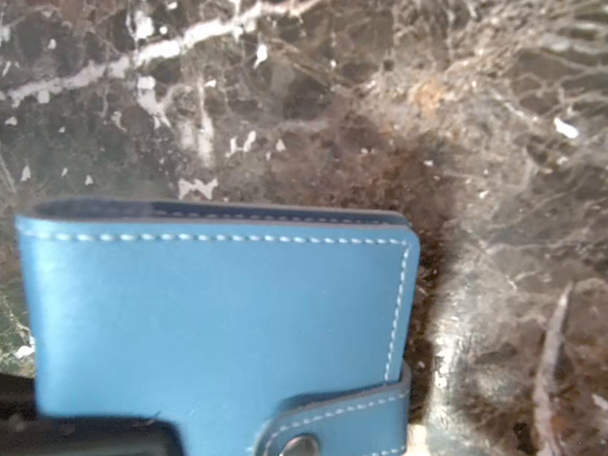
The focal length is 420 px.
Question: Estimate the camera's range to the spot at 426,439. (in cm)
Answer: Close to 12 cm.

Question: How far is the spot at 62,304 from where the picture was taken? (in cm)
Answer: Approximately 9 cm.

Question: For this image, is the card holder at 212,325 less than 20 cm away from the camera? True or false?
Answer: True.

Question: Which one is closer up, the spot at 458,328 or the spot at 299,4?
Answer: It looks like the spot at 458,328 is nearer.

Question: How distant is the spot at 62,304 from the spot at 299,4? (in cm)
Answer: About 10 cm.

Question: Tell me the distance from the camera to the spot at 282,0. (in cm)
Answer: It's about 14 cm away.

